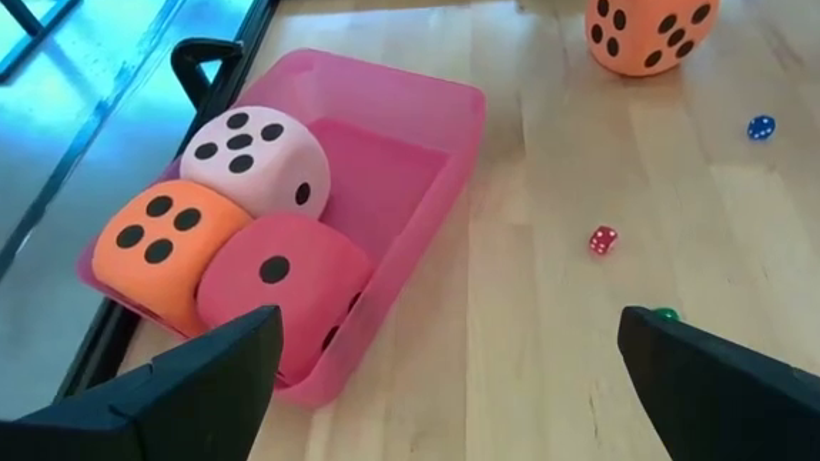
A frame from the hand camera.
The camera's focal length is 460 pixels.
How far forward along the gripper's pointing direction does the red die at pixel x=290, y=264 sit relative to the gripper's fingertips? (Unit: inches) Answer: Roughly 5.2 inches ahead of the tips.
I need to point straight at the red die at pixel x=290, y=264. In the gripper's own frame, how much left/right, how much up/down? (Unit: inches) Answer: It's 2.8 inches left and 1.5 inches down in the gripper's frame.
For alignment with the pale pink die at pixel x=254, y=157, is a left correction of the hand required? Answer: Yes.
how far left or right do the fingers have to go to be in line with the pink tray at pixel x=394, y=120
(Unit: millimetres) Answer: My estimate is 19 millimetres left.
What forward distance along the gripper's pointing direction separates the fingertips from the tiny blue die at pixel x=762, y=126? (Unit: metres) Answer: Approximately 0.284 metres.
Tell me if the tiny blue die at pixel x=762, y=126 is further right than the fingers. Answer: Yes.
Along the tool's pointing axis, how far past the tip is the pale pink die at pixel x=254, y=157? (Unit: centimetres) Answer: Approx. 19.9 centimetres.
